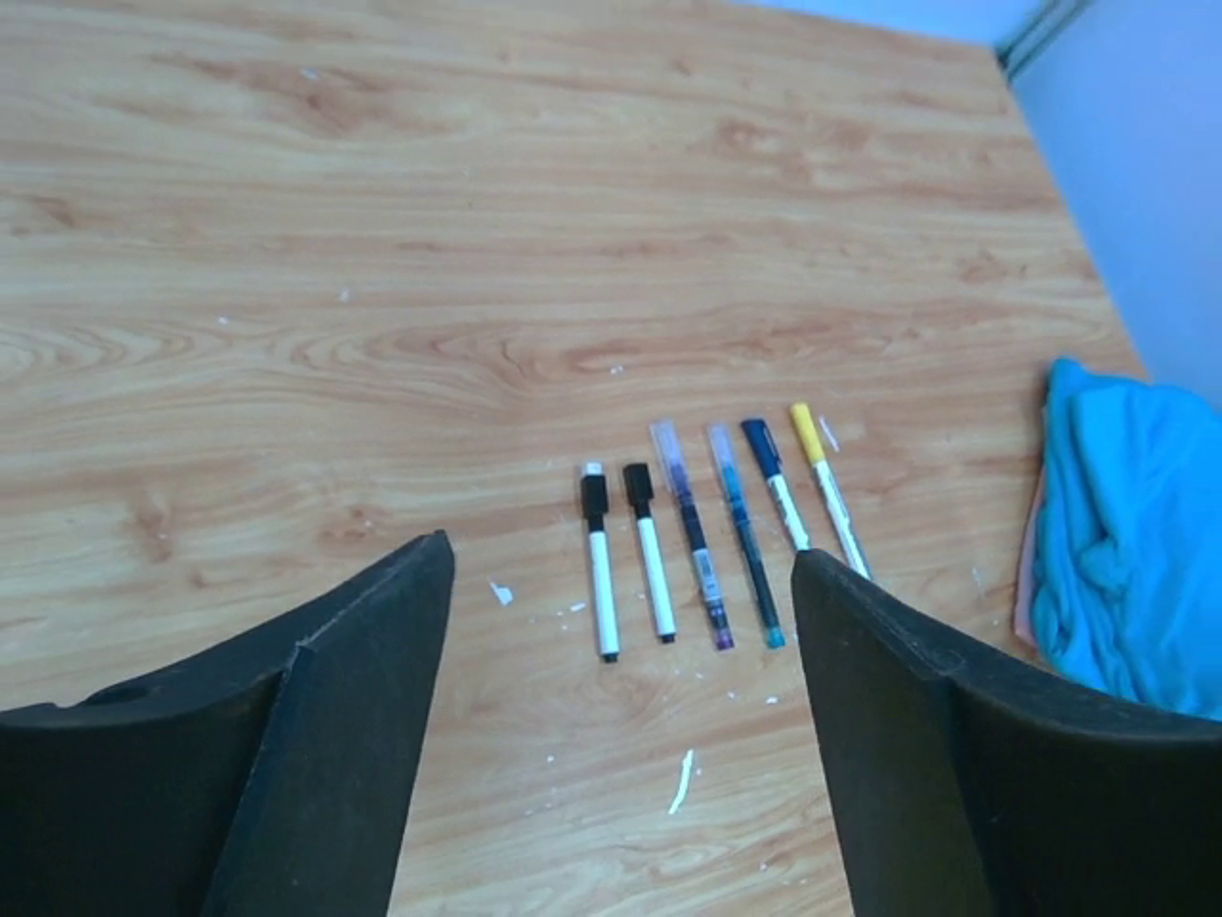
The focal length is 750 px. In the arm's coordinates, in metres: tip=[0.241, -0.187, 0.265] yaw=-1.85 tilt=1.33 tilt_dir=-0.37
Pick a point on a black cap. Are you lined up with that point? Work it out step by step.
Black cap: at (638, 486)
Where the gripper would land if lowered straight down: (440, 706)
Offset right in the image ≈ 0.095 m
Offset up in the image ≈ 0.127 m
Image right, in the arm's axes = (cos(yaw), sin(yaw)) = (cos(-1.85), sin(-1.85)) = (-0.276, -0.961)
Image up, in the arm's axes = (-sin(yaw), cos(yaw)) = (0.961, -0.276)
Move = offset right * image right + offset up * image up = 0.095 * (-0.276, -0.961) + 0.127 * (0.961, -0.276) = (0.096, -0.126) m
New position = tip + move = (0.241, -0.187) + (0.096, -0.126) = (0.337, -0.313) m
Distance to move = sqrt(0.096^2 + (-0.126)^2) = 0.158 m
Lined up (within 0.02 m)? 0.158 >= 0.02, so no
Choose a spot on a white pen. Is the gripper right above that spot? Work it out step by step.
White pen: at (596, 505)
Where the gripper would land if lowered straight down: (440, 706)
Offset right in the image ≈ 0.070 m
Offset up in the image ≈ 0.112 m
Image right, in the arm's axes = (cos(yaw), sin(yaw)) = (cos(-1.85), sin(-1.85)) = (-0.276, -0.961)
Image up, in the arm's axes = (-sin(yaw), cos(yaw)) = (0.961, -0.276)
Move = offset right * image right + offset up * image up = 0.070 * (-0.276, -0.961) + 0.112 * (0.961, -0.276) = (0.088, -0.098) m
New position = tip + move = (0.241, -0.187) + (0.088, -0.098) = (0.329, -0.285) m
Distance to move = sqrt(0.088^2 + (-0.098)^2) = 0.132 m
Lined up (within 0.02 m)? 0.132 >= 0.02, so no
